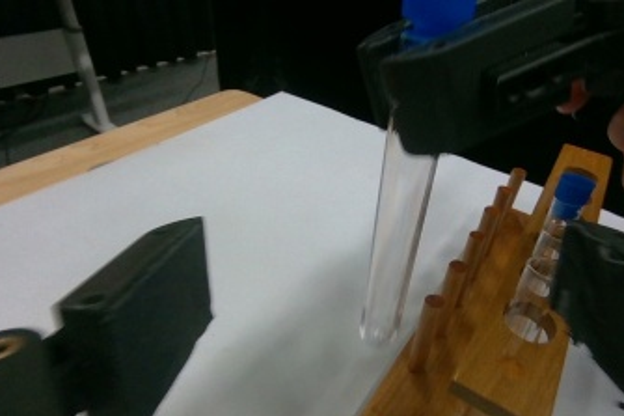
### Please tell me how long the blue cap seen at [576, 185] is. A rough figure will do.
0.02 metres

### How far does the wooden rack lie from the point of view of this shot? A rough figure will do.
0.15 metres

